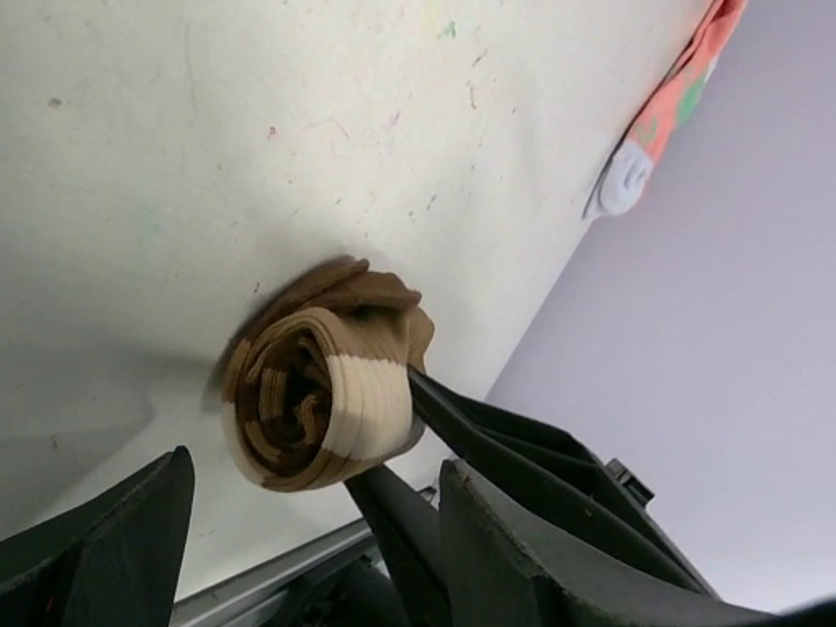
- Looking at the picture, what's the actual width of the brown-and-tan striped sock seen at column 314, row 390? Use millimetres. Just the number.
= 55
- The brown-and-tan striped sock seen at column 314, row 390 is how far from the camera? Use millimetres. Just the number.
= 166
